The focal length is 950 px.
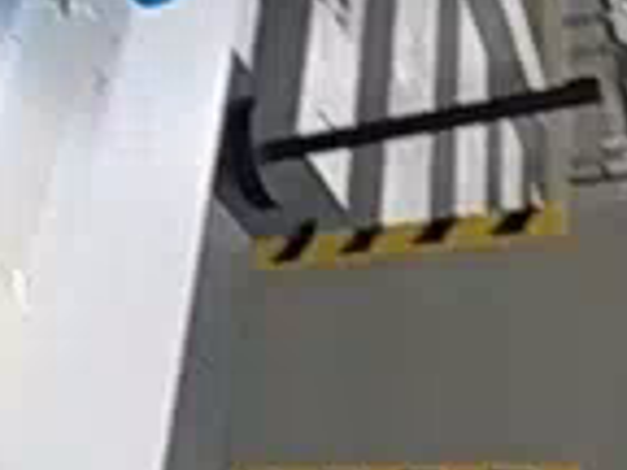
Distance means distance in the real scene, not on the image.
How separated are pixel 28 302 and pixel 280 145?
2105 mm

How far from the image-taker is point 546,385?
78.00 inches

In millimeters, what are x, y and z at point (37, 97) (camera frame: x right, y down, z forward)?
(-153, -76, 517)

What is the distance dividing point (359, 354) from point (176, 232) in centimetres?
158.0

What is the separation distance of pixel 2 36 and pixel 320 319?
1823 millimetres

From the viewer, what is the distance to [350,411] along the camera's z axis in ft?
6.964

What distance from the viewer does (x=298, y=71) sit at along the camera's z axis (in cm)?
310.2

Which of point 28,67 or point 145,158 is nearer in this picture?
point 28,67

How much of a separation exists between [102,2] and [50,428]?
26.8 cm

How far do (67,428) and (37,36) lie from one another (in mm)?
218

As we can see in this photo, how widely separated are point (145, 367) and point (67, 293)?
0.301 feet

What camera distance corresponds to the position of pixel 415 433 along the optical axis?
6.678 ft

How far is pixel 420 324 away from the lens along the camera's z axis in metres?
2.173

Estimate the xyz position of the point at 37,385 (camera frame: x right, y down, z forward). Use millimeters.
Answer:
(-146, 79, 490)

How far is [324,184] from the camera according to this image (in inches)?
119.92

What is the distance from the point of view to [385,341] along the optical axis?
7.162 feet

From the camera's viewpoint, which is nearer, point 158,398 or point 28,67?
point 28,67

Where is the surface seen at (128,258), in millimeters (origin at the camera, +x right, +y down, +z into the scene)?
(-117, 15, 588)

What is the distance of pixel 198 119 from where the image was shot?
696 mm

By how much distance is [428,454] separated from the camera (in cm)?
199.6
